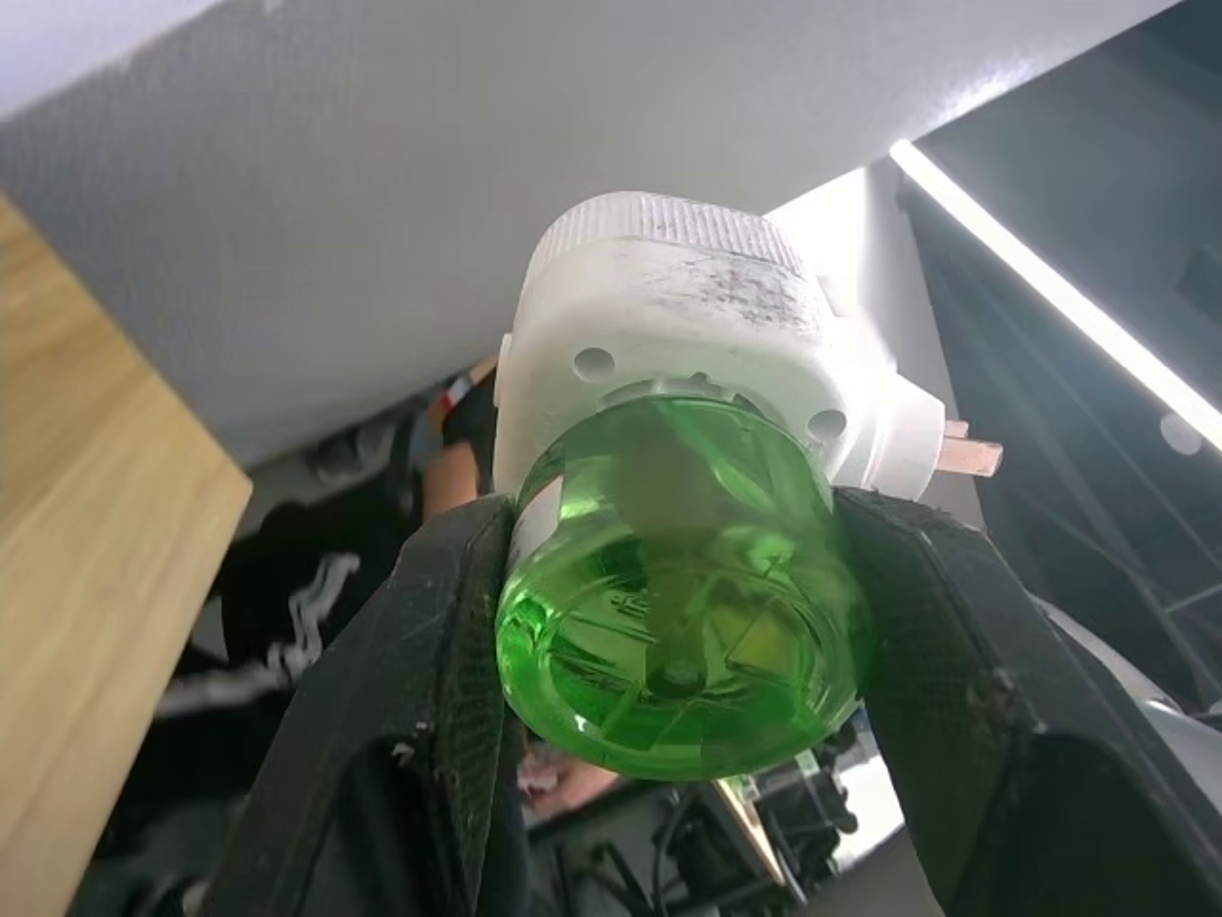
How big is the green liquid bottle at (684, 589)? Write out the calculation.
Actual size ≈ 4.5 cm
Edge pixels: (684, 398), (684, 778)
Apparent size = 778 - 398 = 380 px
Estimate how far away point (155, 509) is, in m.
0.439
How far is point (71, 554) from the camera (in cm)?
36.2
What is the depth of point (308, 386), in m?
0.879
